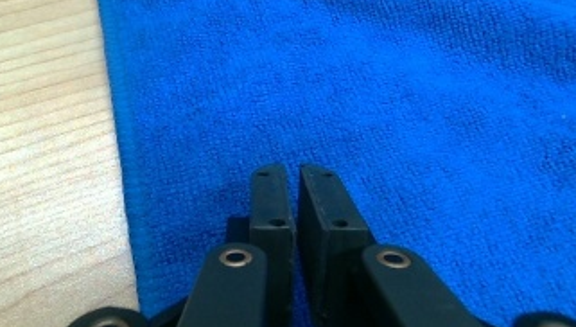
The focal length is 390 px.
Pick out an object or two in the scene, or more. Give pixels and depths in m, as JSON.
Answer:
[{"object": "cloth", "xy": [427, 74], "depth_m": 0.154}]

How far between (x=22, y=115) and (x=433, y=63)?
0.499 ft

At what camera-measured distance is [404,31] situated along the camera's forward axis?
163 mm

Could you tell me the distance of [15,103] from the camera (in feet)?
0.414

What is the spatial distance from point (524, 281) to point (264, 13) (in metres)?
0.127

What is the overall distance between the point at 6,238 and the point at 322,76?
11.9cm

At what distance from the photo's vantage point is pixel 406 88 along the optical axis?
0.492ft

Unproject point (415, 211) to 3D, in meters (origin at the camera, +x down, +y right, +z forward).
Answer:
(0.014, 0.036, 0.115)

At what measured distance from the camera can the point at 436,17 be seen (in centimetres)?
16.4

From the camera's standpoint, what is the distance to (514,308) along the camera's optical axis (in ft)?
0.339

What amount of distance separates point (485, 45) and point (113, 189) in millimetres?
149

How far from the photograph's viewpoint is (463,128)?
140 mm

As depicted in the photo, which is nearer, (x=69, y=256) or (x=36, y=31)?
(x=69, y=256)

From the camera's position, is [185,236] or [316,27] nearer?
[185,236]

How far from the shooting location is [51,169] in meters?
0.118

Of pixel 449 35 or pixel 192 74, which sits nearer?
pixel 192 74

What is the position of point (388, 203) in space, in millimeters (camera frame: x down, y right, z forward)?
(12, 29, 116)

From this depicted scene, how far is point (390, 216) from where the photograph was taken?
0.114 meters
